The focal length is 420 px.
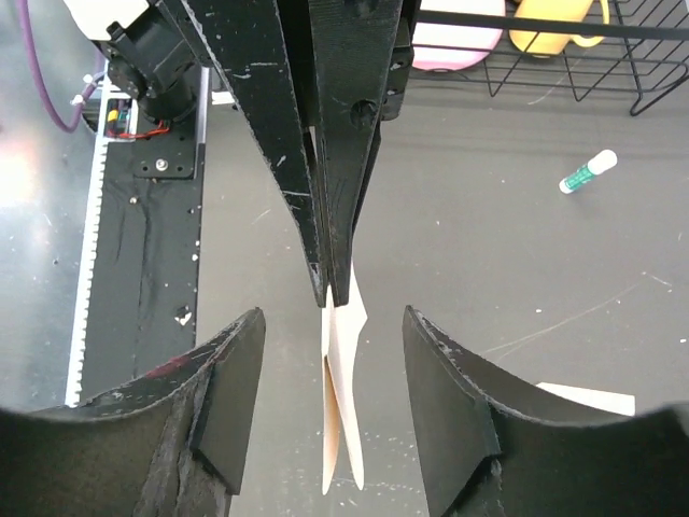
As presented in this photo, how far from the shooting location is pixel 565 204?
543 mm

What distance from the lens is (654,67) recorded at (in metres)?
0.600

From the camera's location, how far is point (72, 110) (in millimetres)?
509

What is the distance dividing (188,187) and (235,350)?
0.436 meters

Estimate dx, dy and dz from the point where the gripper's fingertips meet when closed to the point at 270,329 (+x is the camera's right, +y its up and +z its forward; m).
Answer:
(-0.079, -0.055, 0.326)

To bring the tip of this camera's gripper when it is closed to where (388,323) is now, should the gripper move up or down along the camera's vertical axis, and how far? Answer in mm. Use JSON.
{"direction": "down", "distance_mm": 51}

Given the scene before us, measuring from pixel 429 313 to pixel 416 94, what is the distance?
0.291 meters

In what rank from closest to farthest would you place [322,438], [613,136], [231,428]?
[231,428]
[322,438]
[613,136]

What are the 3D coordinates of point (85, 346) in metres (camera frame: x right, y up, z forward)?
(-0.278, -0.090, 0.449)

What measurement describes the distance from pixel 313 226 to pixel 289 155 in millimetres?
26

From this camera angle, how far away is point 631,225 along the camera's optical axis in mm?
544

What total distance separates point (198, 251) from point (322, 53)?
0.417 meters

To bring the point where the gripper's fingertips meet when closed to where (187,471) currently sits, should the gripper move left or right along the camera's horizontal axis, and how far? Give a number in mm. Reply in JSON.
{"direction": "left", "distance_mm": 25}

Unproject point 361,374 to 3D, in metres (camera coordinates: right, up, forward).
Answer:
(0.019, -0.125, 0.472)

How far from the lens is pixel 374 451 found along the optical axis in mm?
454

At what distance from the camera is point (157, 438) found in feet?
0.209

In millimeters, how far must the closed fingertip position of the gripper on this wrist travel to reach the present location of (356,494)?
371

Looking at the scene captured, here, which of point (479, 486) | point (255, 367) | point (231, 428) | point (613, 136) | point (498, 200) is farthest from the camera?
point (613, 136)

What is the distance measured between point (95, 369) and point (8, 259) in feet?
0.529

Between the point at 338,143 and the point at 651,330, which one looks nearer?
the point at 338,143

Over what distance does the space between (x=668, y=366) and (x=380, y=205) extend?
40.0cm

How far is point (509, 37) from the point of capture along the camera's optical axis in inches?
23.13

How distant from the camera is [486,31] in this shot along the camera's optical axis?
540 millimetres

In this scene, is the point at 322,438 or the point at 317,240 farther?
the point at 322,438

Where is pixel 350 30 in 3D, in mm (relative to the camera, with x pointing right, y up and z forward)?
(1, 55, 100)

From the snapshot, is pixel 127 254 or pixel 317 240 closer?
pixel 317 240

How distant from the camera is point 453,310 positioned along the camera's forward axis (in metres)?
0.498
